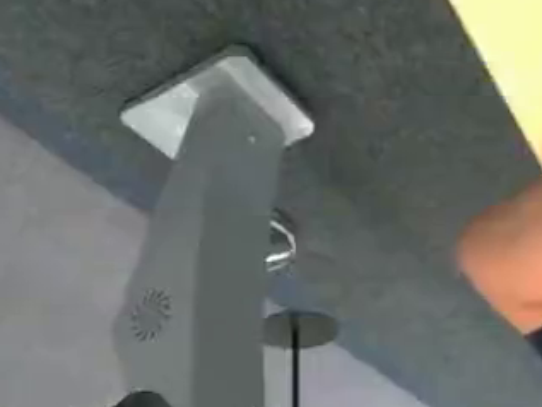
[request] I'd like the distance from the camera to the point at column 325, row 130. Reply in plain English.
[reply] It's roughly 1.66 m from the lens.
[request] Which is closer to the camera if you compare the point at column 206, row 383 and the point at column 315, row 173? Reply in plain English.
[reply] The point at column 206, row 383 is closer to the camera.
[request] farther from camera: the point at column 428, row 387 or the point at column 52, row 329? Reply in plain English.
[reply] Looks like the point at column 428, row 387.
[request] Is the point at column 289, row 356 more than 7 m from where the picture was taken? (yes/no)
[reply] No.
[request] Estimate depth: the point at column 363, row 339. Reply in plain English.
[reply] 2.57 m or so.
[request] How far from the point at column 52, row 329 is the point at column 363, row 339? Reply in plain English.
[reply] Looks like 1.08 m.
